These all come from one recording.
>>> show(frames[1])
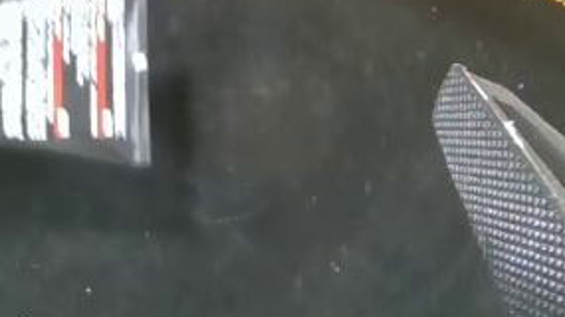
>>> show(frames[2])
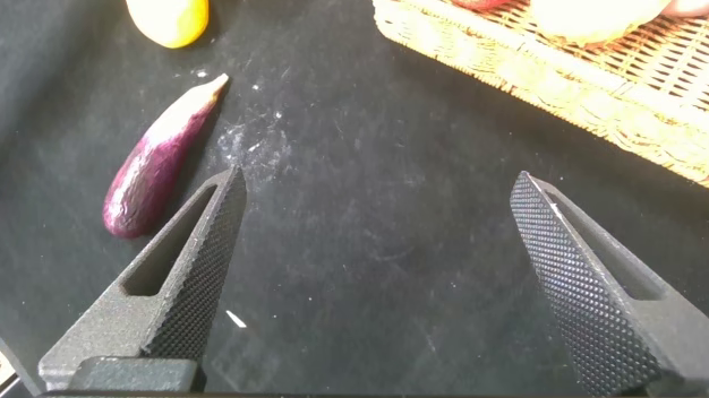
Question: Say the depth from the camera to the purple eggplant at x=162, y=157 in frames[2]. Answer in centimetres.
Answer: 31.9 cm

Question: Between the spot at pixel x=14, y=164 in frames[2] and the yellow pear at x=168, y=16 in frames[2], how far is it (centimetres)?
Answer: 27.4 cm

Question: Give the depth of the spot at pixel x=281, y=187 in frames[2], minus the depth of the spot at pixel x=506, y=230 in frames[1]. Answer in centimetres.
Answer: 19.9 cm

